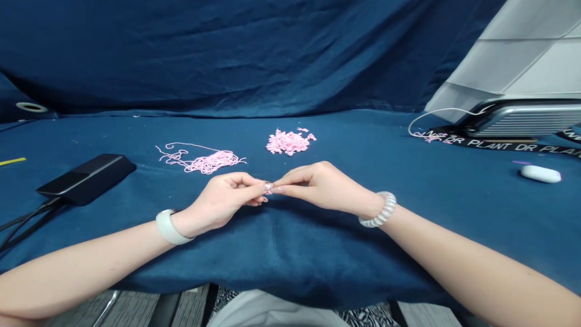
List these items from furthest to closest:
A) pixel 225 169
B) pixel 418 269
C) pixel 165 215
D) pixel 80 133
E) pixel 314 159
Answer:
pixel 80 133 → pixel 314 159 → pixel 225 169 → pixel 418 269 → pixel 165 215

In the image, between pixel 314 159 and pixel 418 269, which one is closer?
pixel 418 269

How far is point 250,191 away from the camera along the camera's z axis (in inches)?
8.53

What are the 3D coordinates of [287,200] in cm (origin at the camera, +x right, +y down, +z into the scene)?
(-0.6, 8.3, 28.8)

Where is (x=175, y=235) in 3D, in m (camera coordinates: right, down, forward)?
(-0.130, 0.109, 0.178)

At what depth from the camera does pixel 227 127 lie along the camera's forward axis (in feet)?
1.801

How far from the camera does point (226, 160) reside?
383 mm

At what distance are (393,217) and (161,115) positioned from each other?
0.789m

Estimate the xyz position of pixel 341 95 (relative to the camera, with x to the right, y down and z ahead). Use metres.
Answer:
(0.169, -0.306, 0.614)

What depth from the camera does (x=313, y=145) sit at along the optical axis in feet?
1.526

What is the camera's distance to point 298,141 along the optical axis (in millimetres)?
455

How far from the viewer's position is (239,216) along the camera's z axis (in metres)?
0.259

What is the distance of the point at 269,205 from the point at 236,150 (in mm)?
231

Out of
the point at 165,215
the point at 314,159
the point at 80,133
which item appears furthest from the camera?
the point at 80,133

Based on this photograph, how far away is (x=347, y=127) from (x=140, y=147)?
2.000 feet

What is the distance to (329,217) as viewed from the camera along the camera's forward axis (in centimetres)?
27.8

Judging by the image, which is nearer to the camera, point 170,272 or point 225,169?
point 170,272

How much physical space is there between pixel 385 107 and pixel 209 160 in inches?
26.95

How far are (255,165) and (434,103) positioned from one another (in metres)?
0.688

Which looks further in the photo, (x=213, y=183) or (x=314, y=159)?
(x=314, y=159)

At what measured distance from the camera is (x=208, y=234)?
0.768 ft

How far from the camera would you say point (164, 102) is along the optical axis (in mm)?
648

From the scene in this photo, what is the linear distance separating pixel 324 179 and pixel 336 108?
1.858 ft
